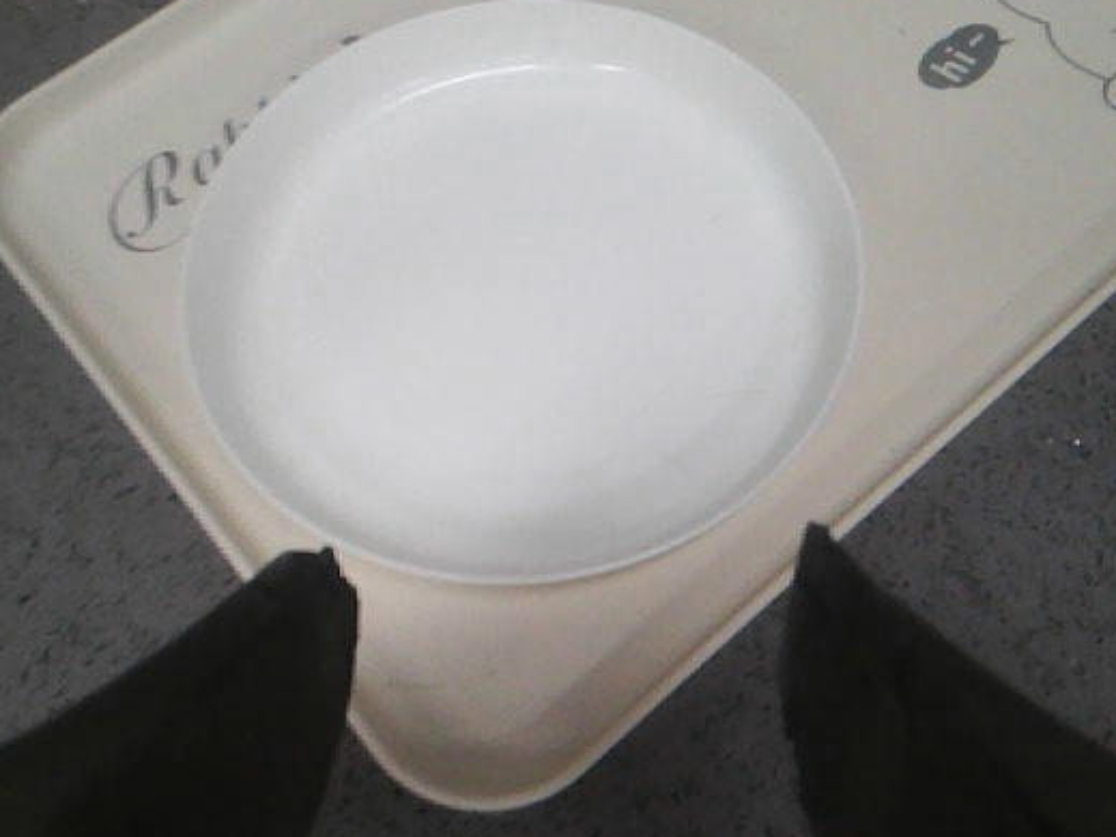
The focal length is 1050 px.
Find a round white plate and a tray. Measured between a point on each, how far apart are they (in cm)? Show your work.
Round white plate: pixel (521, 267), depth ≈ 30.6 cm
Tray: pixel (1020, 171), depth ≈ 31.3 cm
Gap across the image ≈ 15.0 cm
Depth gap = 31.3 − 30.6 = 0.7 cm
Total distance = √(gap across the image² + depth gap²) = √(15.0² + 0.7²) = 15.0 cm
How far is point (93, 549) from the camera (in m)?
0.281
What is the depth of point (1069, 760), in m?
0.077
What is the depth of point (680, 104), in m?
0.323
